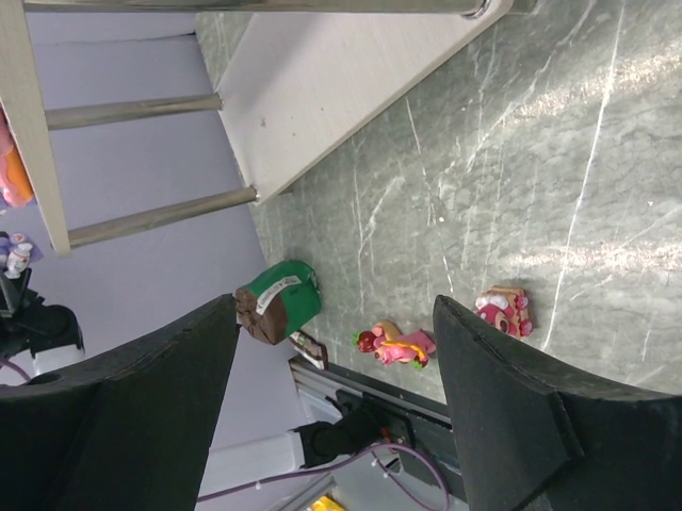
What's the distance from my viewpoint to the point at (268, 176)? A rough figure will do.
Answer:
approximately 0.62 m
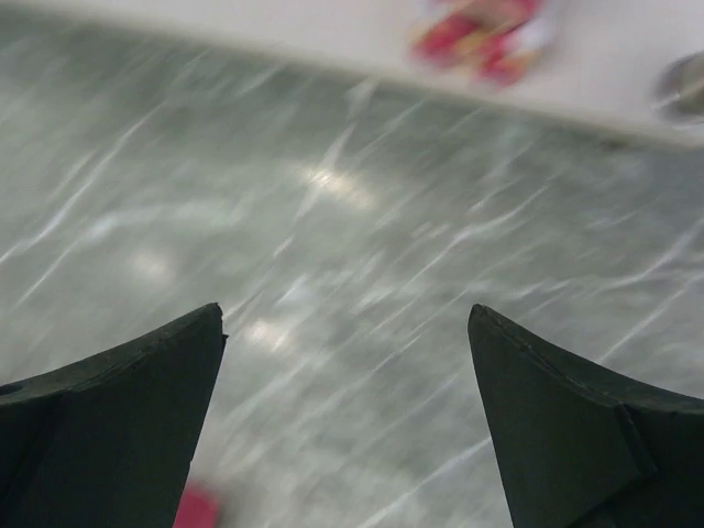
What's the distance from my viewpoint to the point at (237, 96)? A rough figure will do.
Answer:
approximately 0.27 m
